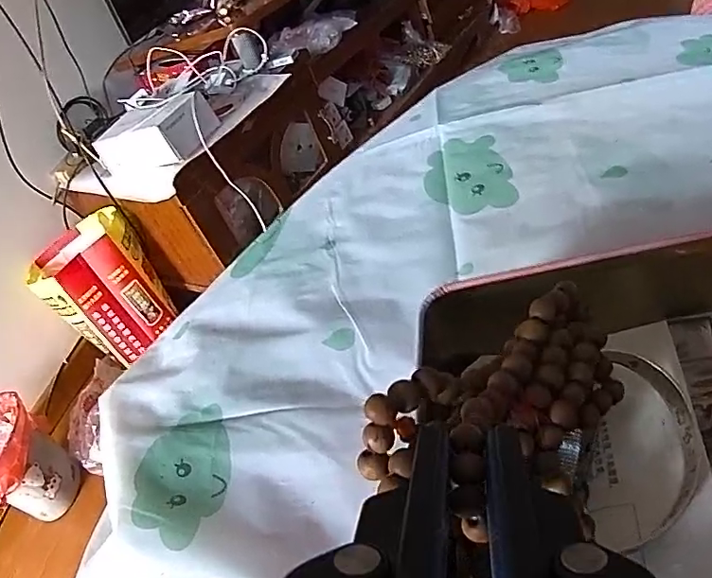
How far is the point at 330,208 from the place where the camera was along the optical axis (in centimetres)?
31.3

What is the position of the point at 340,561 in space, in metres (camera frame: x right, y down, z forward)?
(-0.003, 0.039, 0.078)

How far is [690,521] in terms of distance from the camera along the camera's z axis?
14.1 cm

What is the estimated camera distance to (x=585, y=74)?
322 mm

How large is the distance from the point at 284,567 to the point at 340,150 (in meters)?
1.26

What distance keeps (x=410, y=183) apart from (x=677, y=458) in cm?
19.7

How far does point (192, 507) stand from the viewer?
0.20m

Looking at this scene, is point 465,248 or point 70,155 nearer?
point 465,248

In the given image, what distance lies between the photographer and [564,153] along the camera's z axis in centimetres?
28.0

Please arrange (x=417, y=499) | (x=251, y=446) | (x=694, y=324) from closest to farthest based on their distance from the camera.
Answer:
(x=417, y=499)
(x=694, y=324)
(x=251, y=446)

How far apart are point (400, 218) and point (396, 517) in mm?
208

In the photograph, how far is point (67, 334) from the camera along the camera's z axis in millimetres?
1303

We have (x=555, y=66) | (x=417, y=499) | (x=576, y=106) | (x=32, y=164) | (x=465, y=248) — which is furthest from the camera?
(x=32, y=164)

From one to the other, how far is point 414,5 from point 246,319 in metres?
1.50

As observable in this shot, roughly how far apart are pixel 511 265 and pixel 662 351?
0.08m

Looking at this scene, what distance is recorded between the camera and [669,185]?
0.790ft

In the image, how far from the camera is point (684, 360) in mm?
177

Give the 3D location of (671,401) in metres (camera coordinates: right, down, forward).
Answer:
(0.103, 0.038, 0.170)

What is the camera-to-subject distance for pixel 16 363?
1.20 meters

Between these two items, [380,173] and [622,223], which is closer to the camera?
[622,223]

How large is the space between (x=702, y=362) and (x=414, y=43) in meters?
1.58

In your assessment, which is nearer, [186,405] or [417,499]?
[417,499]

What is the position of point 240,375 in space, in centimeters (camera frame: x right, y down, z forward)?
(-5.0, 3.6, 24.5)
